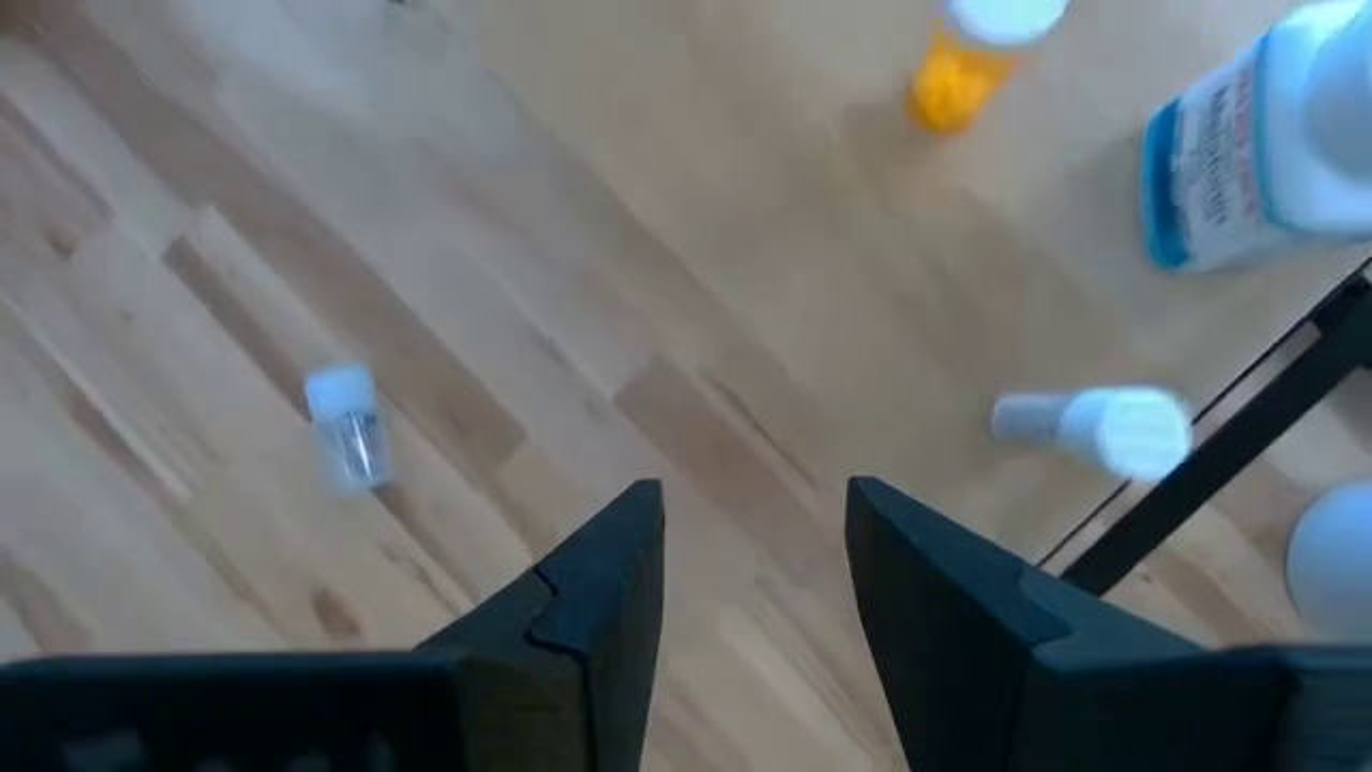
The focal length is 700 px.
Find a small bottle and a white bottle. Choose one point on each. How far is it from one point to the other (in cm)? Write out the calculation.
Small bottle: pixel (339, 387), depth ≈ 36.3 cm
White bottle: pixel (1255, 181), depth ≈ 15.6 cm
Offset in the image plane ≈ 31.9 cm
Depth offset = 36.3 - 15.6 = 20.7 cm
Straight-line distance = √(offset in the image plane² + depth offset²) = √(31.9² + 20.7²) = 38.0 cm
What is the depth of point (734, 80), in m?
0.222
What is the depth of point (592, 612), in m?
0.064
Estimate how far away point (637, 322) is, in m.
0.372
